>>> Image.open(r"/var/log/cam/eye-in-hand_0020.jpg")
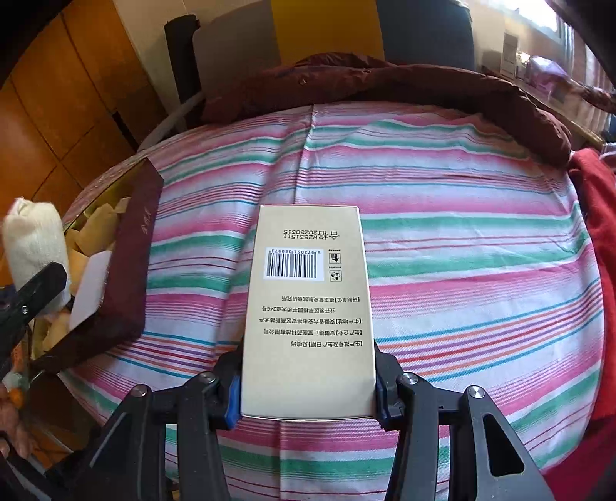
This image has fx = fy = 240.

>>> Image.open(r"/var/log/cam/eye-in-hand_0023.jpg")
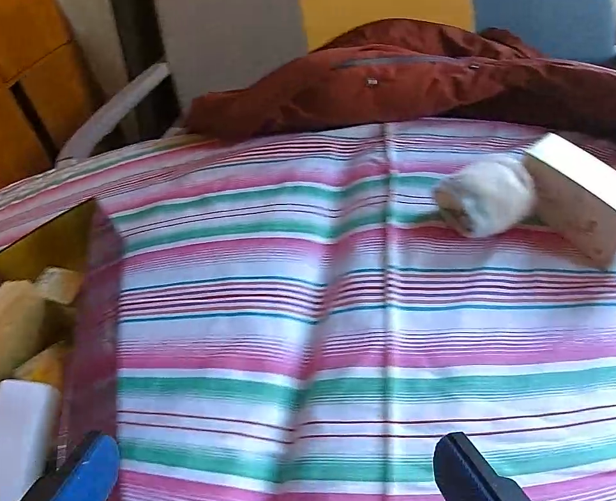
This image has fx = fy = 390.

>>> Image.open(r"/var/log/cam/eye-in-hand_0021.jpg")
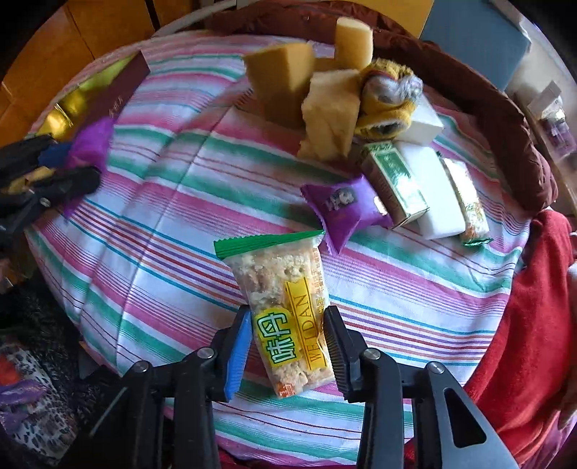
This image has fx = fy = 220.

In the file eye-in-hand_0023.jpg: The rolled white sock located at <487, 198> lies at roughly 236mm from the camera.
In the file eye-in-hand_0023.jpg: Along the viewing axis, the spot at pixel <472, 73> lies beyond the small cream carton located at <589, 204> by 139mm.
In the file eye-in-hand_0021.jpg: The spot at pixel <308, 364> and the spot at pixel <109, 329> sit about 224mm from each other.
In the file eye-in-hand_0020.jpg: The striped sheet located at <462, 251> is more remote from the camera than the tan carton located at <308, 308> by 73mm.
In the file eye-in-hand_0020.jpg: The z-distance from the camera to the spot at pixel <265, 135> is 307mm.
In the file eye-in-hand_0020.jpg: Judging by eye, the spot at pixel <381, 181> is 213mm from the camera.
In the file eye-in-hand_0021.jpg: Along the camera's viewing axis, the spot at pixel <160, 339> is 183mm out.
